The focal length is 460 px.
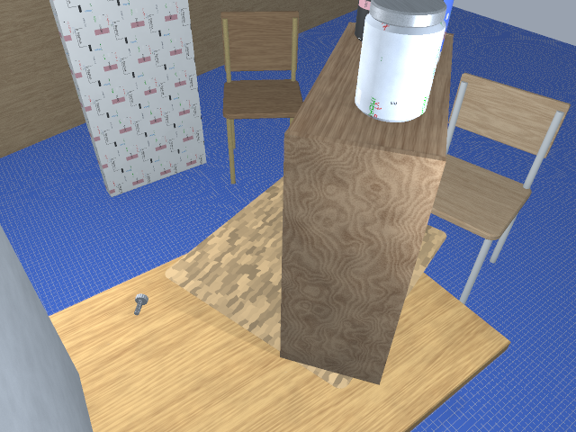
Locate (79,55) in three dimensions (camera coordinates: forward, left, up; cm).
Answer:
(207.8, 94.9, 73.2)

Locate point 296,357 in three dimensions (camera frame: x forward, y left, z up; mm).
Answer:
(798, -15, -246)

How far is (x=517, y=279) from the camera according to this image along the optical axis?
2197 millimetres

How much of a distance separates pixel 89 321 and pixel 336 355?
465 mm

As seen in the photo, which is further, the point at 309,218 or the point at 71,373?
the point at 71,373

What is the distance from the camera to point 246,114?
7.926 feet

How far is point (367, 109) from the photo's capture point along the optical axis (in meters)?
0.538

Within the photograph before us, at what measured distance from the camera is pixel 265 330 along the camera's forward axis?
85.4 cm

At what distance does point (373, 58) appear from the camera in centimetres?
49.9

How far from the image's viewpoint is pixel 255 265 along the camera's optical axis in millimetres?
976

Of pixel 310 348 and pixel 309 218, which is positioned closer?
pixel 309 218

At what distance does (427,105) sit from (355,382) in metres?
0.472

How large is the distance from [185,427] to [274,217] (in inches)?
20.40

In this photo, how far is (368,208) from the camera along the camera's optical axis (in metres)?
0.547

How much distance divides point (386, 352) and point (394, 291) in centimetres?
14.3

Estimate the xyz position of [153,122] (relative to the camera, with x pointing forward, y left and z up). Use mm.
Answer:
(2492, 733, 508)

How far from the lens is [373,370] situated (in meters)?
0.756

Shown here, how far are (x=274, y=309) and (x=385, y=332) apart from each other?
0.268 metres

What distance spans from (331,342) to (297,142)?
367 millimetres

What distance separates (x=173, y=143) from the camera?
2.642 m
